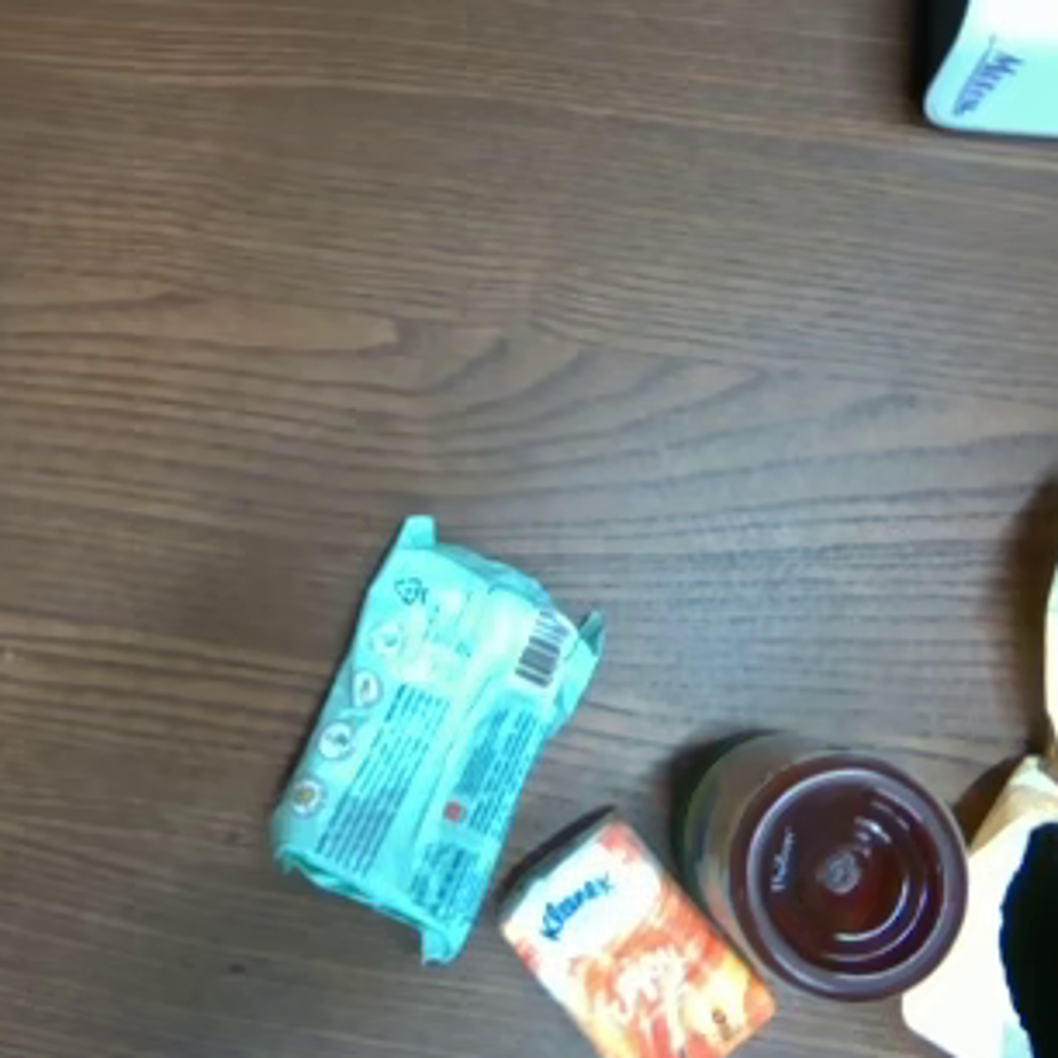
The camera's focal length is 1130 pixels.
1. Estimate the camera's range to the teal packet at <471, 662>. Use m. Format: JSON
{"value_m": 0.366}
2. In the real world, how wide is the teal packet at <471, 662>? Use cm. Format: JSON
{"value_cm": 6.8}
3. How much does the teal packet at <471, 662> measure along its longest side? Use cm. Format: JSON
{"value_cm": 11.4}
